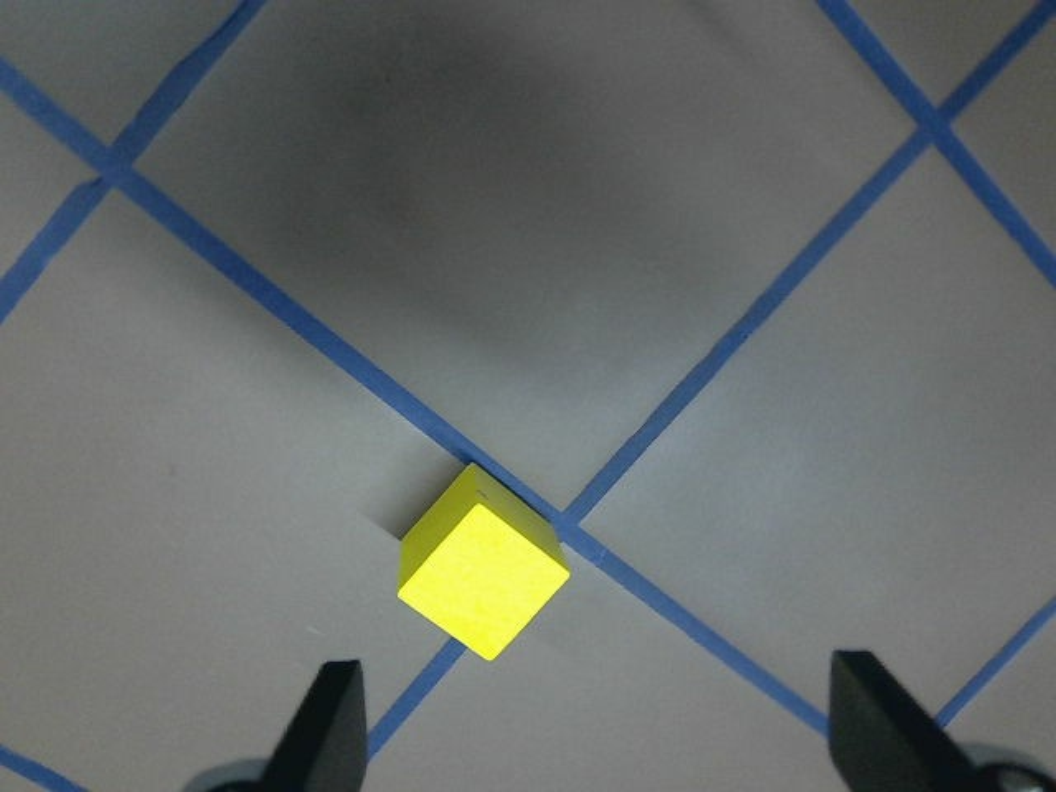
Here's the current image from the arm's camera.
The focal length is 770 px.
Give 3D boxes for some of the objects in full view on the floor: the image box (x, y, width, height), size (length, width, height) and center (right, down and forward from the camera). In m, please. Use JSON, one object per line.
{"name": "yellow cube", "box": [398, 464, 173, 196], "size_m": [0.053, 0.052, 0.052], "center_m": [-0.020, 0.064, 0.320]}

